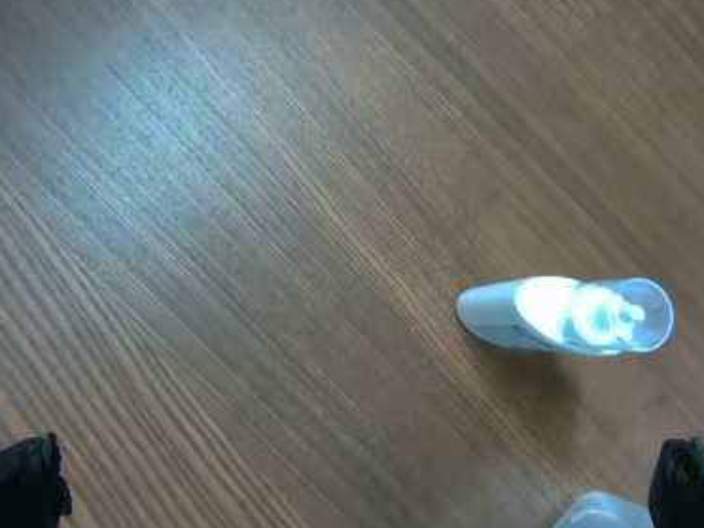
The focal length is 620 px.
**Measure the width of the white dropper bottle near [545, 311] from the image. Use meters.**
0.032 m wide.

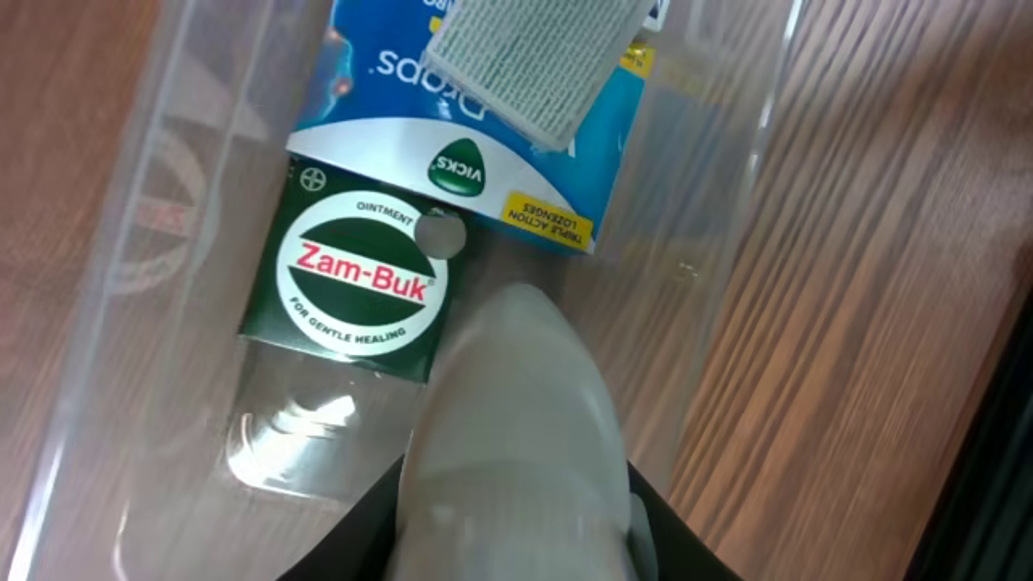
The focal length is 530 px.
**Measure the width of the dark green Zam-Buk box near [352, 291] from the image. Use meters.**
0.062 m wide.

